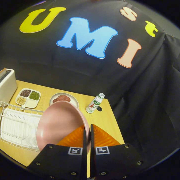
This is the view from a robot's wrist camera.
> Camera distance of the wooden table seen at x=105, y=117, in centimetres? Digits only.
60.1
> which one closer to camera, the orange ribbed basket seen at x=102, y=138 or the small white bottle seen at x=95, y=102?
orange ribbed basket
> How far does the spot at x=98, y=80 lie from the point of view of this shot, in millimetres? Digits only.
687
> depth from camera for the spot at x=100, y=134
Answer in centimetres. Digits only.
10.3
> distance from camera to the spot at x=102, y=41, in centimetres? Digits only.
45.8
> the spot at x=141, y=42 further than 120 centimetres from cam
no
